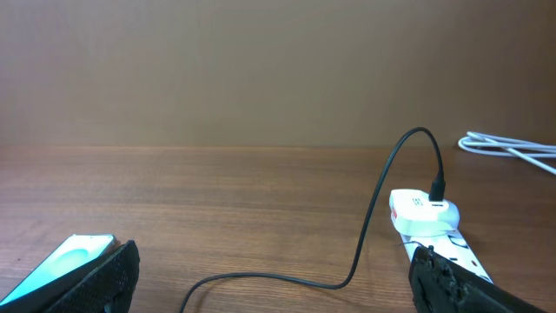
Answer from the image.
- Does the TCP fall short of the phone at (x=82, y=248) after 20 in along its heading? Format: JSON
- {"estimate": false}
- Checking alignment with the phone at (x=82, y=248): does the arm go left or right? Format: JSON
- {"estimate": "left"}
